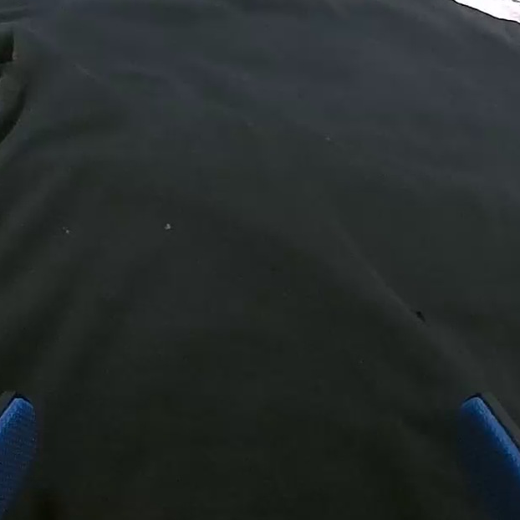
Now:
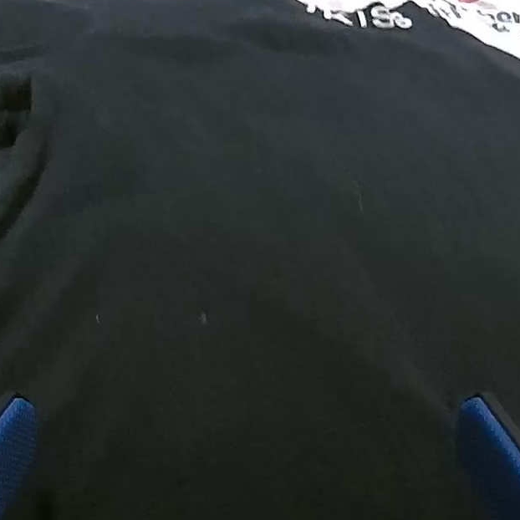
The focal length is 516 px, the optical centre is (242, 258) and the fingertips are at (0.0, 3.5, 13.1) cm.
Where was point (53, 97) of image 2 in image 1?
[35, 49]
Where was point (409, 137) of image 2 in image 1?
[379, 83]
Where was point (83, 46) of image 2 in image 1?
[64, 7]
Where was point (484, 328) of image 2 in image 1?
[457, 253]
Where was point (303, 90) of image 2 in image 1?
[275, 43]
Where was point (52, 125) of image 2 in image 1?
[33, 72]
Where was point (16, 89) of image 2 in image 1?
[0, 43]
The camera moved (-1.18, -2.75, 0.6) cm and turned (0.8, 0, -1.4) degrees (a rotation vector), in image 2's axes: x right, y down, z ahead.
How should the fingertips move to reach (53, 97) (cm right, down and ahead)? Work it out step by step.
Same point in image 1: (35, 49)
Lens distortion: too large to triangulate
Depth by eye ≈ 21.3 cm
Right of the camera ≈ -8.5 cm
Down from the camera ≈ -7.2 cm
From the fingertips = (right, down, depth) - fingertips = (-8.5, -7.2, 21.3) - (0.0, 3.5, 13.1) = (-8.5, -10.7, 8.2) cm
If I closed now, would that point be between the fingertips? no
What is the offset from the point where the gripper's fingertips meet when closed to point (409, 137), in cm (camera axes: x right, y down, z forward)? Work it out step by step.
Same point in image 1: (379, 83)
Lens distortion: too large to triangulate
Depth by eye ≈ 26.2 cm
Right of the camera ≈ 9.0 cm
Down from the camera ≈ -6.5 cm
From the fingertips = (right, down, depth) - fingertips = (9.0, -6.5, 26.2) - (0.0, 3.5, 13.1) = (9.0, -10.0, 13.1) cm
If I closed now, would that point be between the fingertips? no
